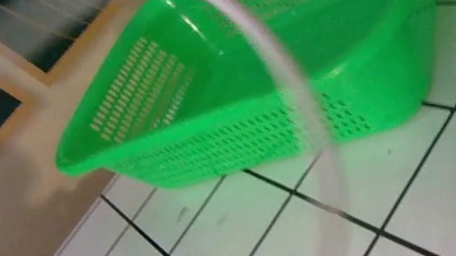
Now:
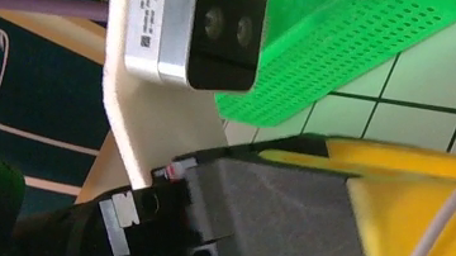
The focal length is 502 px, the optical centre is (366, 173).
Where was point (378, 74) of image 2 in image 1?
[297, 164]
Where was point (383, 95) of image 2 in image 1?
[298, 189]
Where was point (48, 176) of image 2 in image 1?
out of view
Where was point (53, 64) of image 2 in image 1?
out of view
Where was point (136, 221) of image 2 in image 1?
out of view
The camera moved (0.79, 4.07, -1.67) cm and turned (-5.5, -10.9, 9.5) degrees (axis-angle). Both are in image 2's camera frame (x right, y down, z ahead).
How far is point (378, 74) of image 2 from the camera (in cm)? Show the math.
Match in image 1: (297, 164)
Lens distortion: small
Without the rotation = (297, 164) rotated by (5.5, 10.9, -9.5) degrees = (388, 120)
Shift in y = 120 − 74 = 46 px
Pixels from centre = 120 − 173 = -53 px
Depth = (focal length × move down − pixels from centre × move ahead) ÷ shift = (502 × 4.07 − (-53) × (-1.67)) ÷ 46 = (2043.14 − 88.51) ÷ 46 = 1954.63 ÷ 46 = 42.5 cm
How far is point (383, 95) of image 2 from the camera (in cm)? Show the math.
Match in image 1: (298, 189)
Lens distortion: small
Without the rotation = (298, 189) rotated by (5.5, 10.9, -9.5) degrees = (393, 144)
Shift in y = 144 − 95 = 49 px
Pixels from centre = 144 − 173 = -29 px
Depth = (focal length × move down − pixels from centre × move ahead) ÷ shift = (502 × 4.07 − (-29) × (-1.67)) ÷ 49 = (2043.14 − 48.43) ÷ 49 = 1994.71 ÷ 49 = 40.7 cm
